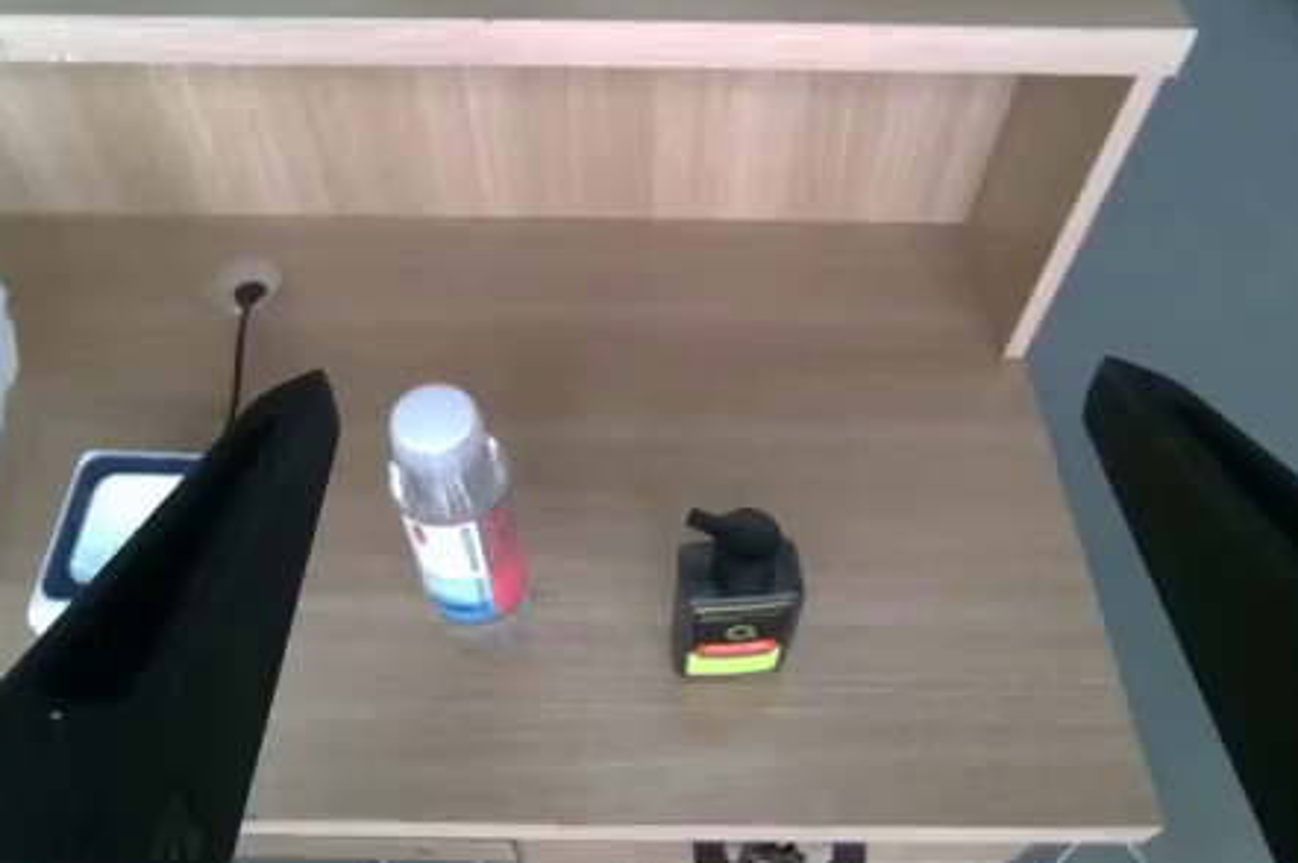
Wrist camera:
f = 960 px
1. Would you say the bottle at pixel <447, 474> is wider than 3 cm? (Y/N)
Y
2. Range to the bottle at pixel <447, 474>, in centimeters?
It's 42.2 cm away.
